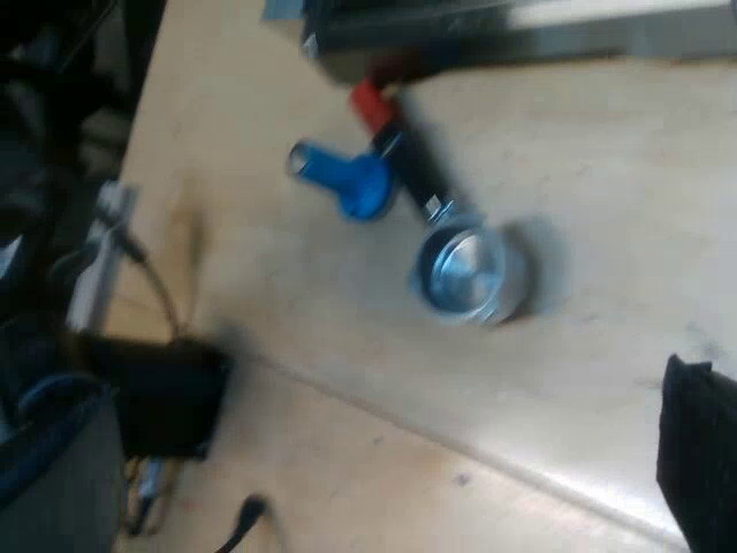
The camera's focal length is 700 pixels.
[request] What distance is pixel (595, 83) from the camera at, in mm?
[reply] Maybe 396 millimetres.
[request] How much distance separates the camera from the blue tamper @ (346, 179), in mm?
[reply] Depth: 468 millimetres.
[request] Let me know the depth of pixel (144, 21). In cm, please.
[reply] Roughly 138.2 centimetres from the viewpoint.
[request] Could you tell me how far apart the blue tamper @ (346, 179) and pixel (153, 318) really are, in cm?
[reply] Straight line: 31.1 centimetres.
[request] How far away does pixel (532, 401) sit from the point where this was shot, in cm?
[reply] I'd estimate 38.1 centimetres.
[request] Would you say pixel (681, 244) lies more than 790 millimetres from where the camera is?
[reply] no
